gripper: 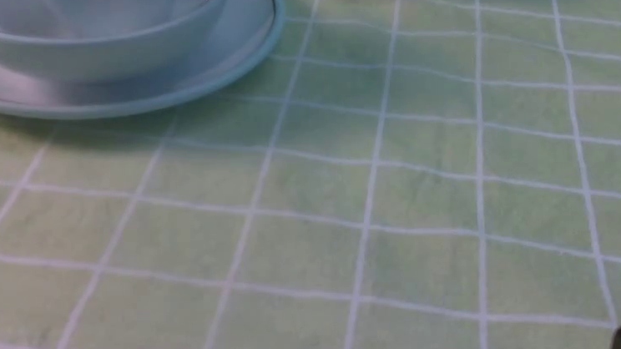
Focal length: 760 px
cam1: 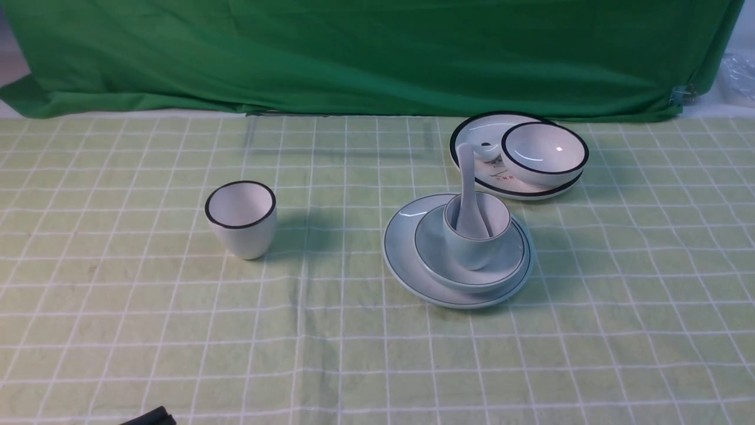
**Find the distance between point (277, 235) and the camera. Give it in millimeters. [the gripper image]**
305

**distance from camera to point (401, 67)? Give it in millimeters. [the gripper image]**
399

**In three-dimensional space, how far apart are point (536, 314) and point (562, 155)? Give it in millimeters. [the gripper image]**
99

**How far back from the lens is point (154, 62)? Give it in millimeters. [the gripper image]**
336

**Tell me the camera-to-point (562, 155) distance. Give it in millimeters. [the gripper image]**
344

